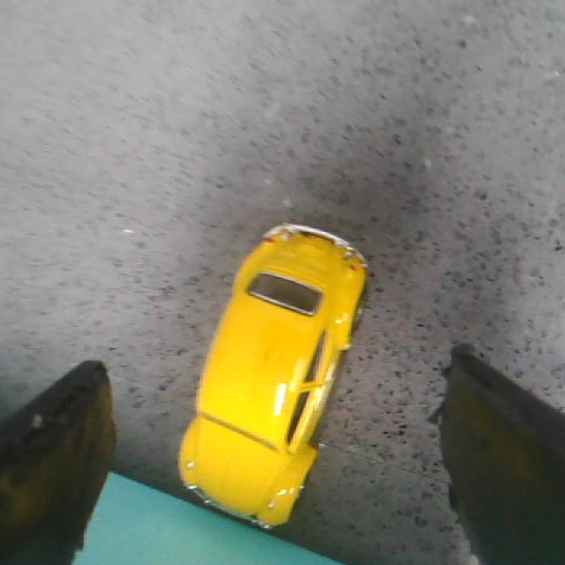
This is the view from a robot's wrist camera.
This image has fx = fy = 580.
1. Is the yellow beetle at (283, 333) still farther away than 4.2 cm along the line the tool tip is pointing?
yes
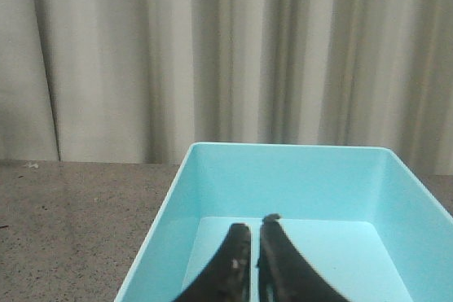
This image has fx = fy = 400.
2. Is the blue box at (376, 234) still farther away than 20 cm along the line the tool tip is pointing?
yes
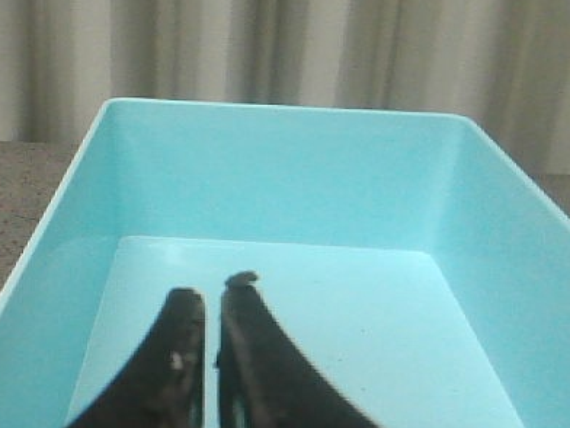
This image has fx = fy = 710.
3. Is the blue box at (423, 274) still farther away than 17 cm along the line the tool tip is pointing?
yes
